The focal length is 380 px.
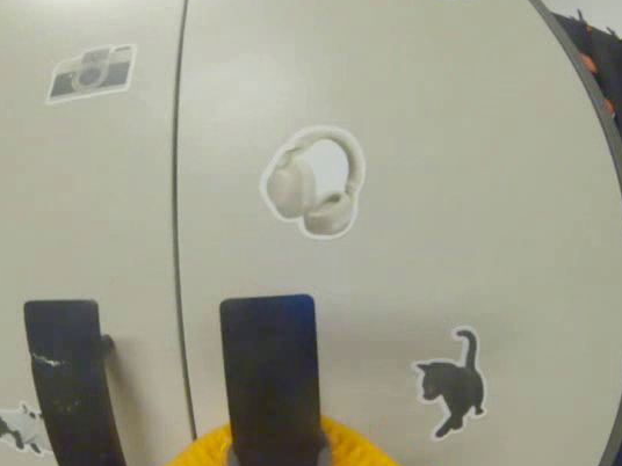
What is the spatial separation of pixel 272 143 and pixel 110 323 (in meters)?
0.111

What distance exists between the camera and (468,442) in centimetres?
14.2

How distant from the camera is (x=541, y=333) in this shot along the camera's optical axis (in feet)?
0.509

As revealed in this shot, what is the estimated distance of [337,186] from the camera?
0.155m

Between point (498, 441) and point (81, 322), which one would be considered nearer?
point (81, 322)

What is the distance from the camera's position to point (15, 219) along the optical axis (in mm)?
134

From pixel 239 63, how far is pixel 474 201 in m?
0.133

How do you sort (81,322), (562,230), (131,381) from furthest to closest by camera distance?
1. (562,230)
2. (131,381)
3. (81,322)

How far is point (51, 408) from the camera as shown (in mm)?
91

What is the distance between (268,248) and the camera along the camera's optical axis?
147 mm

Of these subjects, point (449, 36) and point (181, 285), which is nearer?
point (181, 285)

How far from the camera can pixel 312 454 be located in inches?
4.07

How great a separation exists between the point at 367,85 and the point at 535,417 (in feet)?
0.694

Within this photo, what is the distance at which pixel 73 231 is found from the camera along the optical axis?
5.41 inches

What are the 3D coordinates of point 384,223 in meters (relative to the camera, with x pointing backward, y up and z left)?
(-0.155, 0.005, -0.031)

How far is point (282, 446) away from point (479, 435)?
0.349 feet

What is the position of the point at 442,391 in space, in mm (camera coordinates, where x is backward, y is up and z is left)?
(-145, -79, -61)

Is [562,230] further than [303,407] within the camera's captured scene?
Yes

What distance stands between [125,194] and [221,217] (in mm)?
44

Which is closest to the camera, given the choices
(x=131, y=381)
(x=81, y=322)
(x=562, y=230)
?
(x=81, y=322)

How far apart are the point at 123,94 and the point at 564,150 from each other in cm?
23.8

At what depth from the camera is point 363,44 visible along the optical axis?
0.567 feet

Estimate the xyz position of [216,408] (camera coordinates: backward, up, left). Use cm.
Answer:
(-13.3, -8.2, 3.8)
